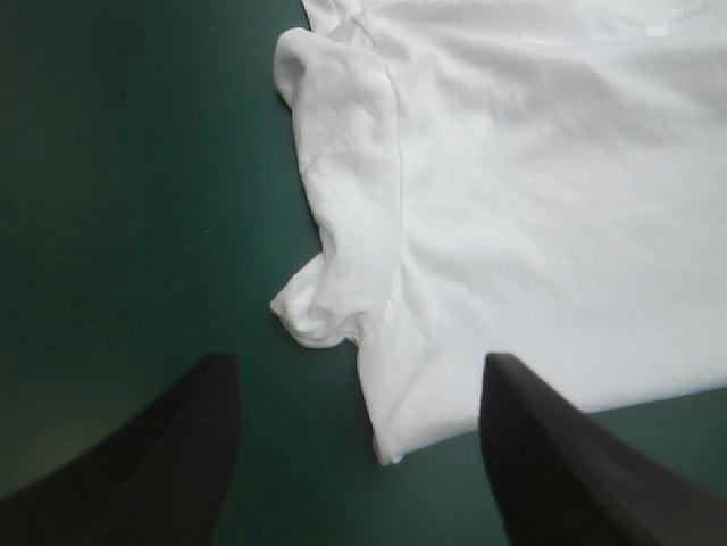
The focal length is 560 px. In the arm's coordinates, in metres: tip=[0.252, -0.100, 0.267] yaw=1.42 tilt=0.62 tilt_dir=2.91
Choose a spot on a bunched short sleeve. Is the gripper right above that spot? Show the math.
Bunched short sleeve: at (347, 228)
Spot straight below the gripper: (343, 390)
Error right in the picture ≈ 0.003 m
Error up in the picture ≈ 0.091 m
Picture right, in the arm's axes = (cos(yaw), sin(yaw)) = (cos(1.42), sin(1.42)) = (0.150, 0.989)
Picture up, in the arm's axes = (-sin(yaw), cos(yaw)) = (-0.989, 0.150)
Move = error right × picture right + error up × picture up = 0.003 × (0.150, 0.989) + 0.091 × (-0.989, 0.150) = (-0.090, 0.017) m
Goal = tip + move = (0.252, -0.100) + (-0.090, 0.017) = (0.162, -0.083) m
Length of the move = √((-0.090)² + 0.017²) = 0.092 m
Lined up (within 0.02 m)? 0.092 ≥ 0.02, so no
